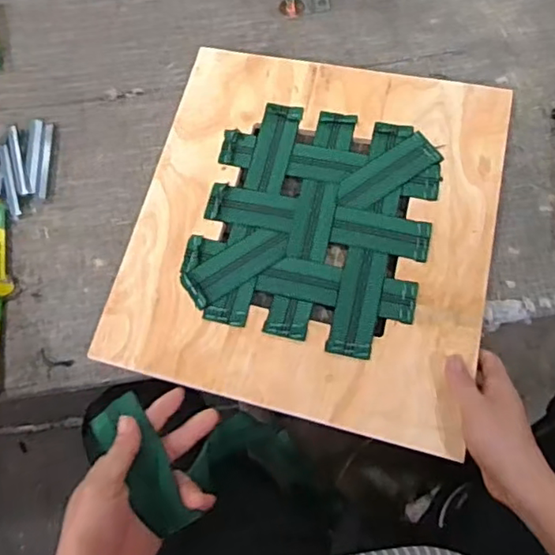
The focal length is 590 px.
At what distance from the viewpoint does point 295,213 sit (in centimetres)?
67.7

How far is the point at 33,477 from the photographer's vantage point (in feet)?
3.828

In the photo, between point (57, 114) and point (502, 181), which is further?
point (57, 114)

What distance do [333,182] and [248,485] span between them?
38.3cm

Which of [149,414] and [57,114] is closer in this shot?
[149,414]

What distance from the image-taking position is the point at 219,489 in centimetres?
72.6

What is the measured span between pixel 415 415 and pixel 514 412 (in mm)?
95

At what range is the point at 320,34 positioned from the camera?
766 mm

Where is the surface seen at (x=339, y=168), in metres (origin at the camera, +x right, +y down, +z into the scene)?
(0.074, -0.130, 0.689)

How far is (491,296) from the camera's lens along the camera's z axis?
64.0cm

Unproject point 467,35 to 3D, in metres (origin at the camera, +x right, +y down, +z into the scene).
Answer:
(0.250, -0.317, 0.738)

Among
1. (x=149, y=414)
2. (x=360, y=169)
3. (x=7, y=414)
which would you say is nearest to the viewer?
(x=149, y=414)

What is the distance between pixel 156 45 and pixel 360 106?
11.57 inches

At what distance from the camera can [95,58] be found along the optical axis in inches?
30.97

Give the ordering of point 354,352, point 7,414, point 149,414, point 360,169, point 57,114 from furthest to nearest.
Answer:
point 7,414 → point 57,114 → point 360,169 → point 354,352 → point 149,414

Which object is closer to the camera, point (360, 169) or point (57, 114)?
point (360, 169)

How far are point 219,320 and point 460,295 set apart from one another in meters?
0.261

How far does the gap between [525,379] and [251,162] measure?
72.5 cm

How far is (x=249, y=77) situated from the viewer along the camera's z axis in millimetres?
739

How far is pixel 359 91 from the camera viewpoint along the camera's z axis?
0.715 meters

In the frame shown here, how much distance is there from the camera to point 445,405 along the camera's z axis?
0.593 m

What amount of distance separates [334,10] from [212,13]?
0.166 m

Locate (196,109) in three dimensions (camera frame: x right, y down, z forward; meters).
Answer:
(-0.102, -0.212, 0.729)
